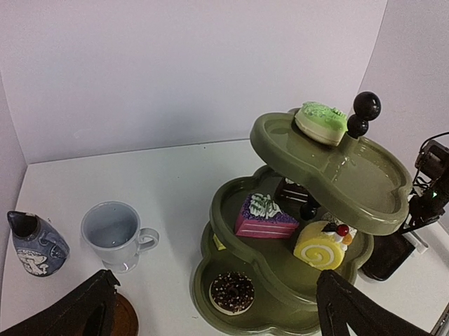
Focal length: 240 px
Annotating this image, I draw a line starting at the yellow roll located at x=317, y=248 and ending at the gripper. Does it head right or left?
left
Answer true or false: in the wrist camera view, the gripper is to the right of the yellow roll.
false
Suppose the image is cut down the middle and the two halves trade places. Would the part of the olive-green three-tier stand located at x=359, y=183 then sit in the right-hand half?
no
